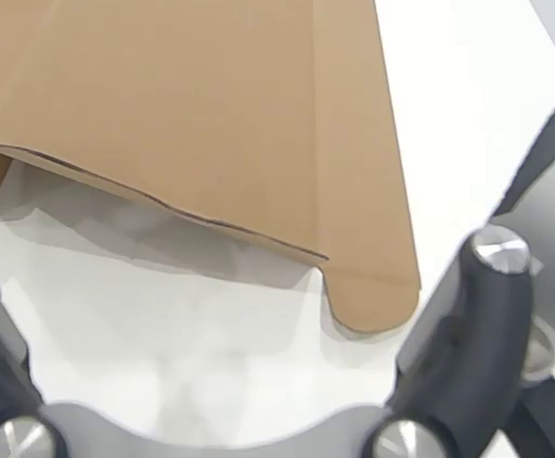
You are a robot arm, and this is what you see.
### I want to know how far the point at (202, 289) is from the camera. No need to be exact. Reply in plain English.
It's roughly 31 centimetres from the lens.

### Please identify which of the point at (121, 288) and the point at (320, 221) is nearest the camera. Reply in plain English.
The point at (121, 288) is closer.

### is the point at (416, 64) more distant from the lens than the point at (205, 397)
Yes or no?
Yes

### How far back from the lens is the point at (362, 332)? No need to be exact. Reply in plain English.
The point at (362, 332) sits about 30 centimetres away.

### Is the camera more than 20 centimetres away from the point at (60, 374)? Yes or no?
Yes

